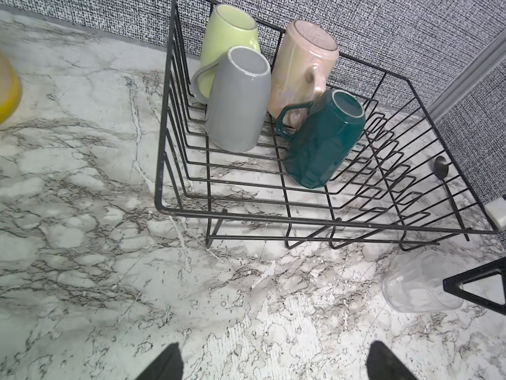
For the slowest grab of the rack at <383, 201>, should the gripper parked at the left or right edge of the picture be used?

Left.

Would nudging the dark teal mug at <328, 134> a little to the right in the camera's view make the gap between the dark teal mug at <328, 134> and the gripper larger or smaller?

Larger.

